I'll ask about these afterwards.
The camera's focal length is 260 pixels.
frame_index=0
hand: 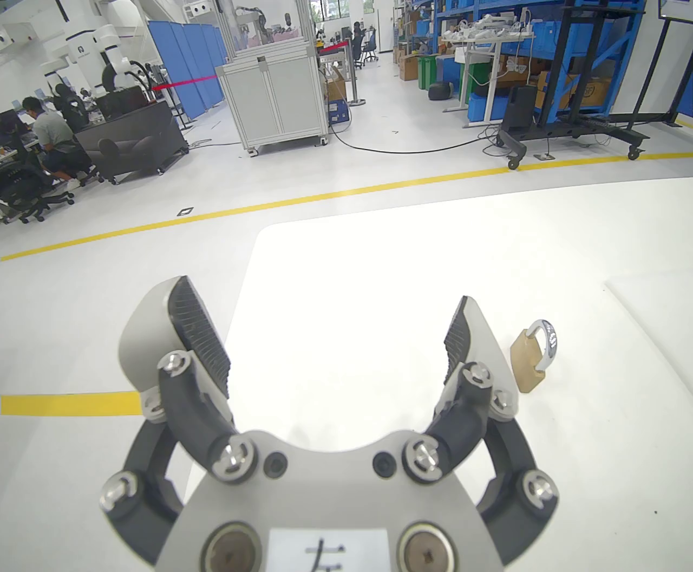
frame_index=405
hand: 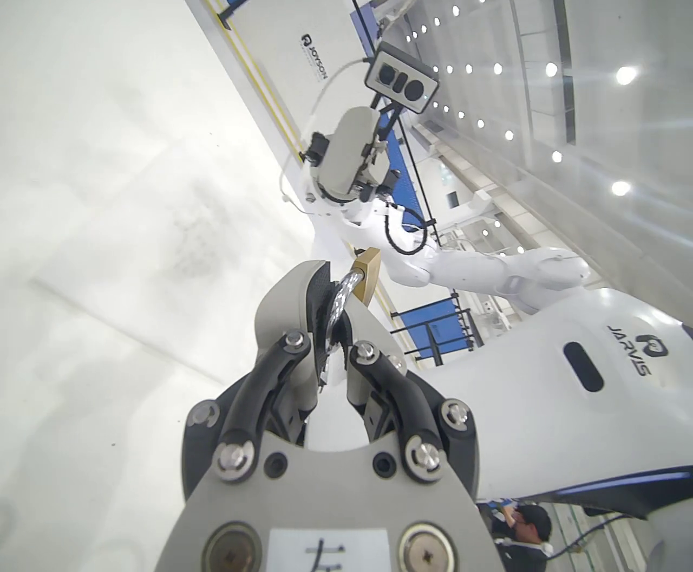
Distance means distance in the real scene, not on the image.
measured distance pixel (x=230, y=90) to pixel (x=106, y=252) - 1.6 ft.
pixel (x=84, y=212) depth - 0.7 ft.
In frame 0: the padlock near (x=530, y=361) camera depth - 0.7 ft.
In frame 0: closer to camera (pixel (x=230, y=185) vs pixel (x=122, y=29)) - Pixel (x=230, y=185).
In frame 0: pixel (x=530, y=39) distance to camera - 6.9 ft.
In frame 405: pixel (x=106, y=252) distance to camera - 0.7 ft.
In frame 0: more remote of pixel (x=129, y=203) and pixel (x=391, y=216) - Pixel (x=129, y=203).
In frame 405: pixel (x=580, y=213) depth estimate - 17.5 ft.
